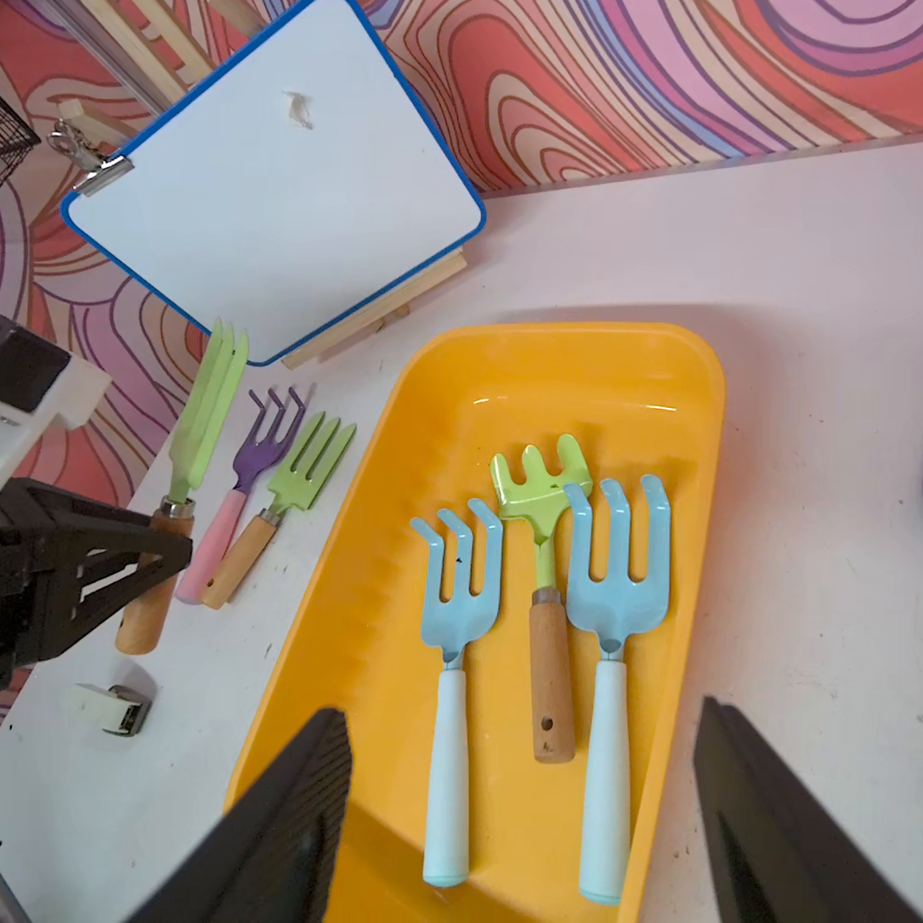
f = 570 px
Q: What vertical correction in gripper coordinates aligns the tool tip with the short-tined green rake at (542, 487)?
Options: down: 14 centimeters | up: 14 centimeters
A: down: 14 centimeters
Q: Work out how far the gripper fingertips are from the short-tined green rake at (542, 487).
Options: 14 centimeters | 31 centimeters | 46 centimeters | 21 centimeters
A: 31 centimeters
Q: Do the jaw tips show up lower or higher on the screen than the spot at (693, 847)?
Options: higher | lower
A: higher
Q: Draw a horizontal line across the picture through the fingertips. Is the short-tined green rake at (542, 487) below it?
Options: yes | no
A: no
